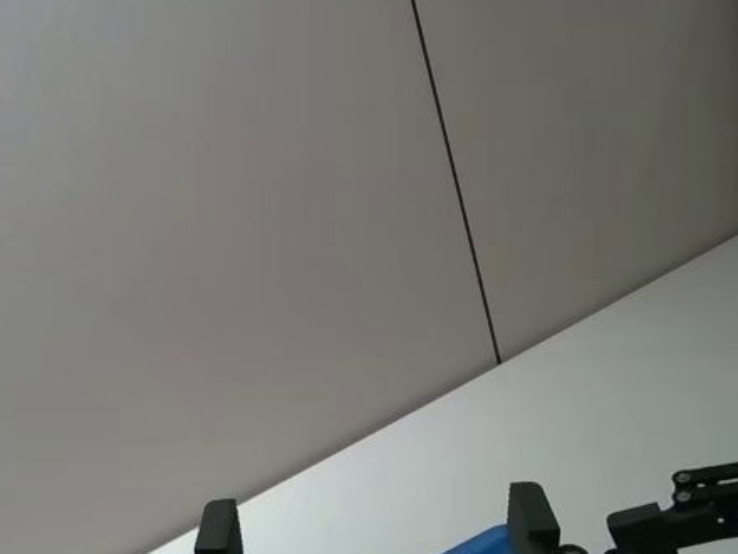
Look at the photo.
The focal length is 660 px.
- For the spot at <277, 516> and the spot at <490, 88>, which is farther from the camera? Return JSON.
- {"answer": "spot at <490, 88>"}
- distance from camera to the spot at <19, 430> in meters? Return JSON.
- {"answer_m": 0.461}
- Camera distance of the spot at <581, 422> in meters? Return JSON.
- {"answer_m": 0.537}
